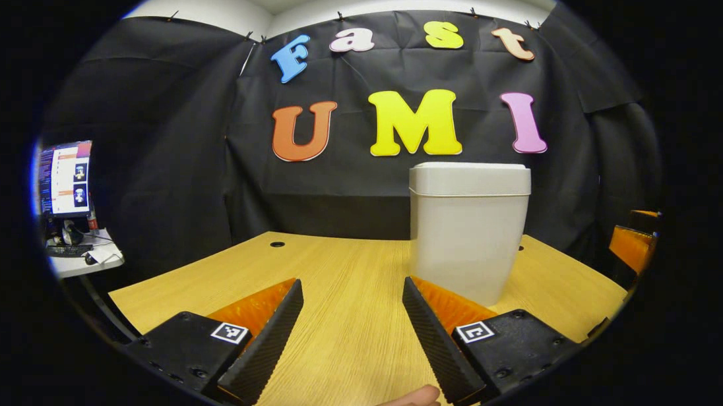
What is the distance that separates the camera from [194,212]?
0.703 metres

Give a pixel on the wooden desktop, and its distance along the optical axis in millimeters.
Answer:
[346, 322], 285 millimeters

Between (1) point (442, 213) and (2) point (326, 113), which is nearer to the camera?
(1) point (442, 213)

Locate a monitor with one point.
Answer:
(65, 179)

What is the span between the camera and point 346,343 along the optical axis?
236mm

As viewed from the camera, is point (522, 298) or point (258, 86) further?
point (258, 86)

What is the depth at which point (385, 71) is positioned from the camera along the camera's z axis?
76.3 cm

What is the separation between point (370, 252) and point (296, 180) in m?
0.474

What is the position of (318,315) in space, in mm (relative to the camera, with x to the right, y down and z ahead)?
(-70, 213, 301)

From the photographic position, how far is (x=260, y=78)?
0.833m

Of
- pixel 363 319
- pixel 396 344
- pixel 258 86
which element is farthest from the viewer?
pixel 258 86

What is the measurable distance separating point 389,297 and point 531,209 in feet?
2.347

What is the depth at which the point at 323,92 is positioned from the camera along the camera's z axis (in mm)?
820

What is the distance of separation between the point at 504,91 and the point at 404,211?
0.750m

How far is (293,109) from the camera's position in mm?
834

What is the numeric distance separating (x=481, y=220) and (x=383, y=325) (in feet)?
0.769

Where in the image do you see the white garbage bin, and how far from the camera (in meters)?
[468,233], 0.277 meters

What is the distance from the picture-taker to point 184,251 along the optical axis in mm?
641

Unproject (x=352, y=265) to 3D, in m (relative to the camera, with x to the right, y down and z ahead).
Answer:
(-0.022, 0.177, 0.505)

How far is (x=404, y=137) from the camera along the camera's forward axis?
78.4 cm
